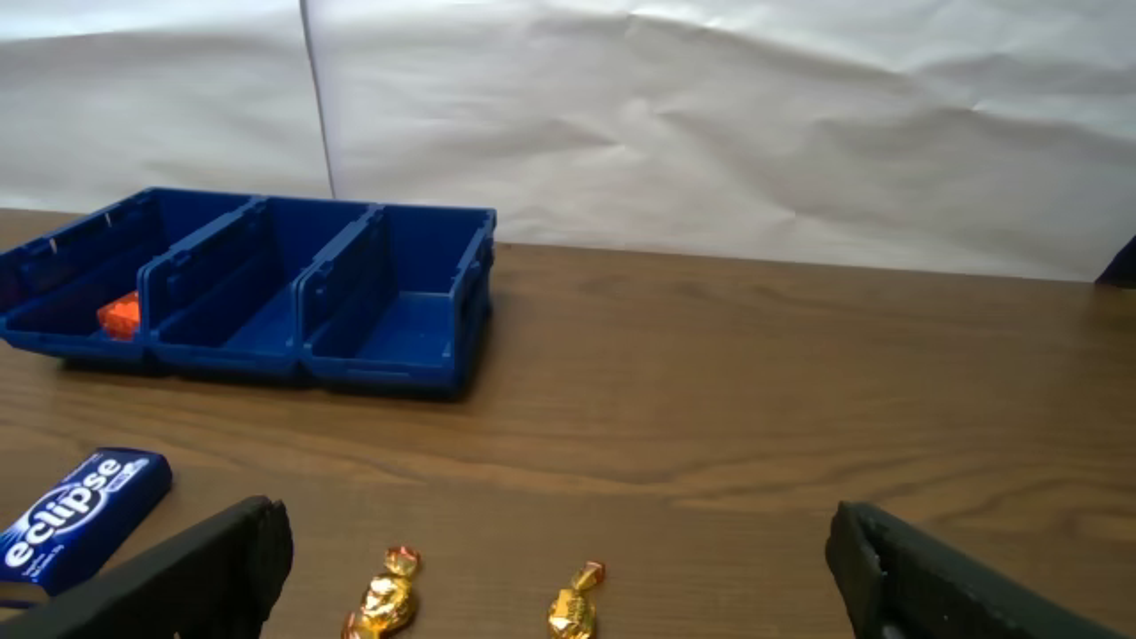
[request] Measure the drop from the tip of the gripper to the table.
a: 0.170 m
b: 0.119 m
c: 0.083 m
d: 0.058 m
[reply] a: 0.170 m
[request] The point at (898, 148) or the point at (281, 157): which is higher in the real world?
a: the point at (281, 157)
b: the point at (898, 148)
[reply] b: the point at (898, 148)
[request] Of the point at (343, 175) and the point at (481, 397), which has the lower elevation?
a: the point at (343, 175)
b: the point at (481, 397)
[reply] b: the point at (481, 397)
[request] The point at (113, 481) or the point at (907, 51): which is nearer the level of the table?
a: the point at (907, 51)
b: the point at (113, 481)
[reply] b: the point at (113, 481)
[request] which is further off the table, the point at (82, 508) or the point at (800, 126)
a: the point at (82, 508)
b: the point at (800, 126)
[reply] b: the point at (800, 126)
